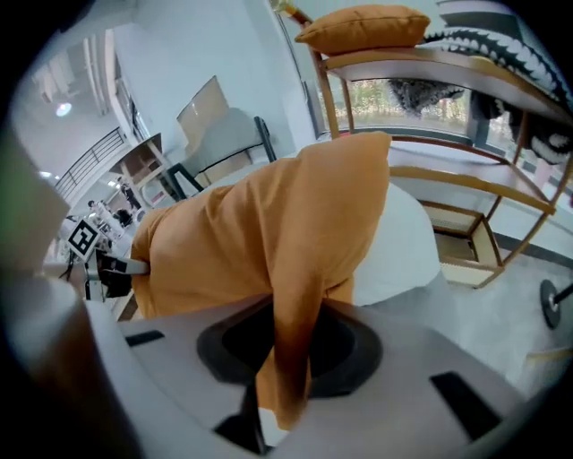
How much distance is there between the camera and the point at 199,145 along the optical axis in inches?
24.20

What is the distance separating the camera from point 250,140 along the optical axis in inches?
25.17

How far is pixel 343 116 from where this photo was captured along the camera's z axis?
64.1 centimetres

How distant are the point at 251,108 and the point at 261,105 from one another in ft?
0.241

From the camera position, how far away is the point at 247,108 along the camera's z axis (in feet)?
1.795

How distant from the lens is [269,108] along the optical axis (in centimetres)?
50.1

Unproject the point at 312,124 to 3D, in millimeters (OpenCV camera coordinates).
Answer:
(144, -613, 677)

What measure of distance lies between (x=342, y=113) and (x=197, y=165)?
892 mm

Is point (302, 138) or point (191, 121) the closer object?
point (302, 138)

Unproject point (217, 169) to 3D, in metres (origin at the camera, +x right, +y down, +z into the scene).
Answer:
(-0.604, -0.493, 1.018)

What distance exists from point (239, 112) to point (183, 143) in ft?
3.356

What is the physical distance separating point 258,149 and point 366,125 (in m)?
0.648

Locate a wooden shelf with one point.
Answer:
[431, 64]

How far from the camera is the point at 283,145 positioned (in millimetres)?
613

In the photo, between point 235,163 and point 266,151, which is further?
point 235,163

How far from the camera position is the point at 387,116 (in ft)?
1.652

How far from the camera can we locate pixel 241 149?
2.306 feet

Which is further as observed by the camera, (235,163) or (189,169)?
(235,163)
